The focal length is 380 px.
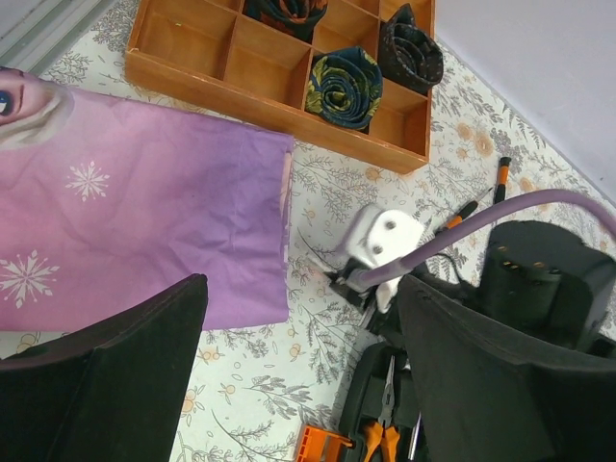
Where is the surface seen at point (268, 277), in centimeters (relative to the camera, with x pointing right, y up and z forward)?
(-4.1, -4.0, 36.0)

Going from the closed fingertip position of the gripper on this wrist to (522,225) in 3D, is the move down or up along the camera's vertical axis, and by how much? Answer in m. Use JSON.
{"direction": "up", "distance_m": 0.025}

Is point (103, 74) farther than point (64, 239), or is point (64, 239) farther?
point (103, 74)

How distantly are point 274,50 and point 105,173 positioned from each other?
0.752ft

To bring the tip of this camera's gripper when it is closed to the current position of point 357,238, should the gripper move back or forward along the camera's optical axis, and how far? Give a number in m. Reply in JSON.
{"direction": "forward", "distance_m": 0.096}

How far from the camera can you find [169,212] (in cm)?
34.2

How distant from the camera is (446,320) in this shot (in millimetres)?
99

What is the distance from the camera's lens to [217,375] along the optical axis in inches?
13.93

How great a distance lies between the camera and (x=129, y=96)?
36.6 centimetres

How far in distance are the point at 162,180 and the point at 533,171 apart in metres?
0.589

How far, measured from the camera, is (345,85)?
428 millimetres

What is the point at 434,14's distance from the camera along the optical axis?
51.1 cm

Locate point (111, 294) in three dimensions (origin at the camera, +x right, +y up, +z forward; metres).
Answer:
(-0.164, -0.048, 0.306)

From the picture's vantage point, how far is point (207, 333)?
1.173 feet

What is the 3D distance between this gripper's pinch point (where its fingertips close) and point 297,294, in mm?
259

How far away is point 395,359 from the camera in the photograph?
1.381 ft

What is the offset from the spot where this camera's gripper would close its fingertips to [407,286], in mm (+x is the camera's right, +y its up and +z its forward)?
(40, 0, -10)

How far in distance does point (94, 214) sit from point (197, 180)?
0.308 ft

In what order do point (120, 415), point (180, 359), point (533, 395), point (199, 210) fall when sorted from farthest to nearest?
point (199, 210), point (180, 359), point (120, 415), point (533, 395)

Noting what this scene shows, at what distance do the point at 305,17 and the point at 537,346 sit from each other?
16.19 inches

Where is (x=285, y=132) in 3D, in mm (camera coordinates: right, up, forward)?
(-28, 117, 421)

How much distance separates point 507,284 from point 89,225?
0.321 meters

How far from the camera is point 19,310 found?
27.7cm

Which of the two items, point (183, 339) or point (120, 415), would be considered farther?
point (183, 339)

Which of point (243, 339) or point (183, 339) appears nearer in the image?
point (183, 339)

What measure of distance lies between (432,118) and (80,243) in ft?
1.553

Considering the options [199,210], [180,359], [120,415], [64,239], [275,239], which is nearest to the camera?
[120,415]
